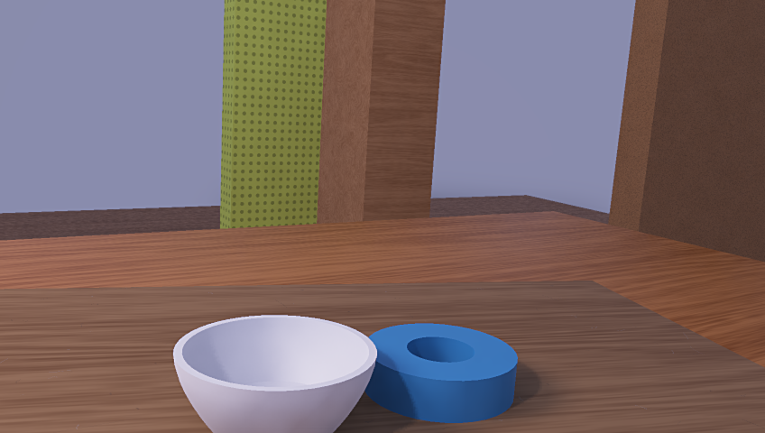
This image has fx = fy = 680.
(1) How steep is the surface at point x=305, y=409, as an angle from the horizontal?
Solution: 71°
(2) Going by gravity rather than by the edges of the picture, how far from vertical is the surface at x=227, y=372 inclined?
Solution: 30°
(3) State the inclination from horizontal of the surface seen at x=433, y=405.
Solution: 90°
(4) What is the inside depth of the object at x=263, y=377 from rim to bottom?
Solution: 2.6 centimetres
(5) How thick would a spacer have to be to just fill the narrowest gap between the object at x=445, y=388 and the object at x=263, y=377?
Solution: 0.9 centimetres
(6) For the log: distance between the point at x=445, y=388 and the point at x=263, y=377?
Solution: 8.2 centimetres
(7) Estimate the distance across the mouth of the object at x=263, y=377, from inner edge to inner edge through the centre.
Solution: 7.4 centimetres
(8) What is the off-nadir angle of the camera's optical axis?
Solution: 80°
